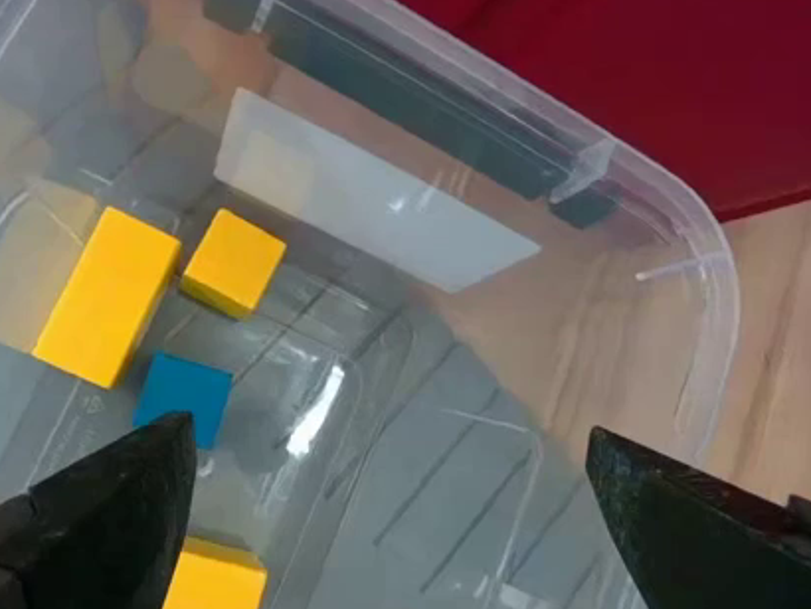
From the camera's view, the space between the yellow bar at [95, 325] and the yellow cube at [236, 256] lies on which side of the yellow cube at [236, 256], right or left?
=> left
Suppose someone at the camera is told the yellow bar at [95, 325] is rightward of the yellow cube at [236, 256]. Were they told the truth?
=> no
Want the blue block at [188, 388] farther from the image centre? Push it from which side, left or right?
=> right
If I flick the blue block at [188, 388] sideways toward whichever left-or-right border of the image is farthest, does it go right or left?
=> right
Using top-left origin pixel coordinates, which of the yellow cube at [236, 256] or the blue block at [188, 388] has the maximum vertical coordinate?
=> the blue block
